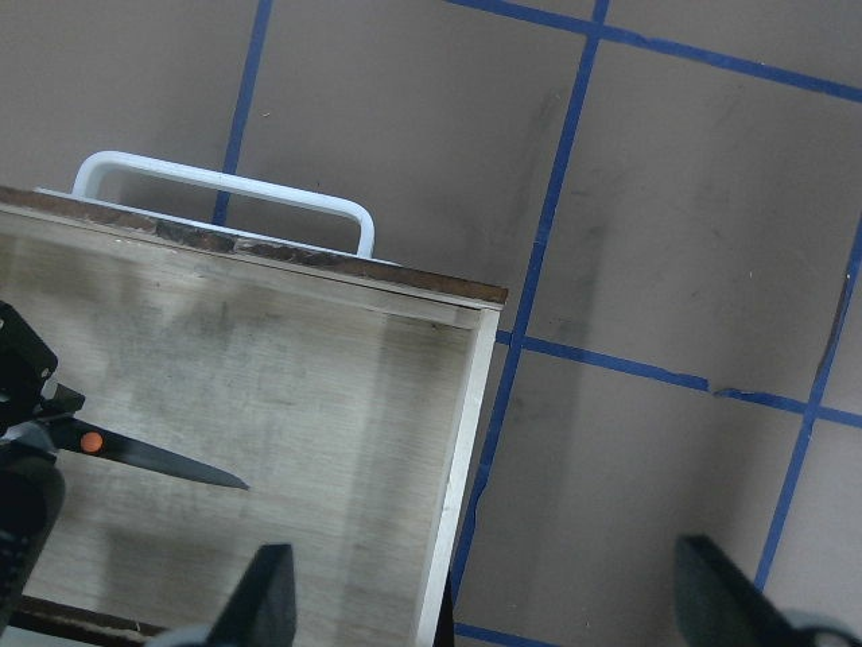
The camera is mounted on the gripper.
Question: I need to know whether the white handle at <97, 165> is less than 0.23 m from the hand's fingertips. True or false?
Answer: false

